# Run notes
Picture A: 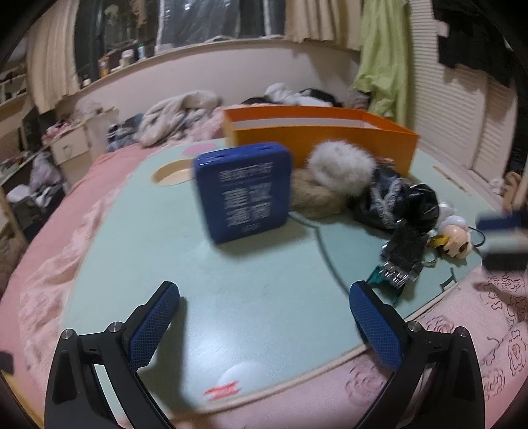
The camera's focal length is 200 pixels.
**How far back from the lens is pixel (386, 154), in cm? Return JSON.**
{"estimate_cm": 19.8}

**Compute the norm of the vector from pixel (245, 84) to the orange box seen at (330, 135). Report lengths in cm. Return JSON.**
{"estimate_cm": 126.3}

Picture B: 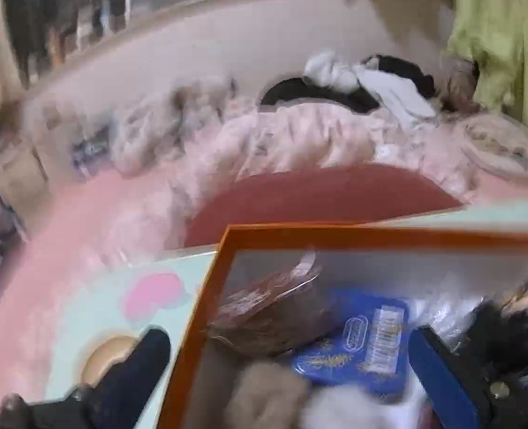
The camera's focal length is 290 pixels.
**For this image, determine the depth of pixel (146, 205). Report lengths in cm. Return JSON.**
{"estimate_cm": 53.6}

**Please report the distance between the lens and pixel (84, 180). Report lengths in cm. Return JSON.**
{"estimate_cm": 113.7}

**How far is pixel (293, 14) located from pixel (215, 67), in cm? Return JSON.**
{"estimate_cm": 39.3}

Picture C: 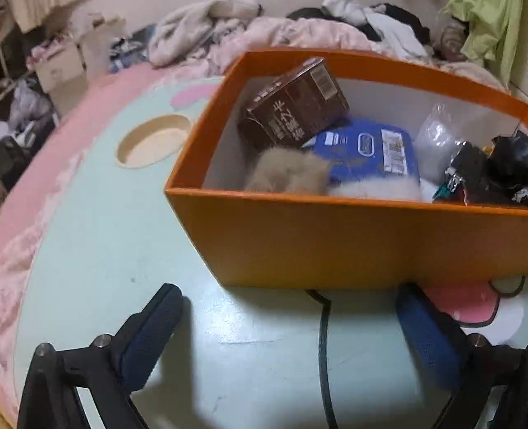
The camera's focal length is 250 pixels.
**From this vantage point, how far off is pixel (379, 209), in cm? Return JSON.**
{"estimate_cm": 6.4}

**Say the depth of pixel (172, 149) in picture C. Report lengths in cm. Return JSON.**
{"estimate_cm": 19.2}

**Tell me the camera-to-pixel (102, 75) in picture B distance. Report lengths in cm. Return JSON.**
{"estimate_cm": 111.0}

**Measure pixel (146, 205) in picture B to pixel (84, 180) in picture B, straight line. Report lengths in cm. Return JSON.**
{"estimate_cm": 85.7}

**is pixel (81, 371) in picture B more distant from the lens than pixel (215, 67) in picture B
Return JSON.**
{"estimate": false}

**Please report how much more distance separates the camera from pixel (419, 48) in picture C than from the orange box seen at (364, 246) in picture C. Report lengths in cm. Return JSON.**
{"estimate_cm": 61.3}

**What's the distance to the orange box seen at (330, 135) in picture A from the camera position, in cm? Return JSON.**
{"estimate_cm": 16.7}

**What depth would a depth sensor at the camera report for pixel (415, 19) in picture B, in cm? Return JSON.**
{"estimate_cm": 92.9}

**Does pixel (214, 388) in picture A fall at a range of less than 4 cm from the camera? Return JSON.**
{"estimate": false}

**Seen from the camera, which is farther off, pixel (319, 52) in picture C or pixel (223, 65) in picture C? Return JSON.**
{"estimate": "pixel (223, 65) in picture C"}

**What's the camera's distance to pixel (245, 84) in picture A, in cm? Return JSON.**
{"estimate_cm": 110.3}

